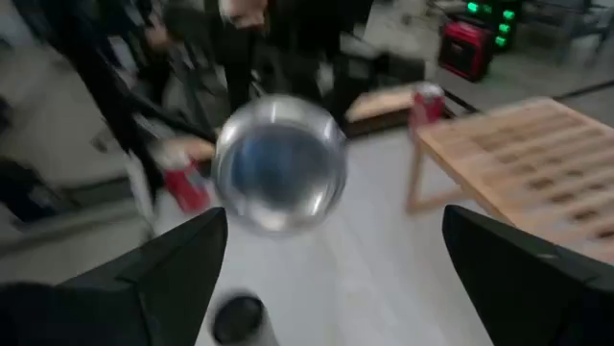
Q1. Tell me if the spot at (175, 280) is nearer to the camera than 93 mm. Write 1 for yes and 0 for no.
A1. 1

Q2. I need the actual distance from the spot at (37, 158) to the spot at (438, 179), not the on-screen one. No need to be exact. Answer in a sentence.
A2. Between the spot at (37, 158) and the spot at (438, 179), the distance is 2645 mm.

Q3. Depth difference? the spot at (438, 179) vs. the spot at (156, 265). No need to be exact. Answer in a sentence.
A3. With the spot at (156, 265) set to zero depth, the spot at (438, 179) sits at 572 mm.

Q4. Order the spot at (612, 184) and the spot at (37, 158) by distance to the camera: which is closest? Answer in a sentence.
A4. Checking the spot at (612, 184) against the spot at (37, 158), the one with less depth is the spot at (612, 184).

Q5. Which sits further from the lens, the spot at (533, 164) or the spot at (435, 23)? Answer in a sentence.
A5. Out of the spot at (435, 23) and the spot at (533, 164), the one further from the camera is the spot at (435, 23).

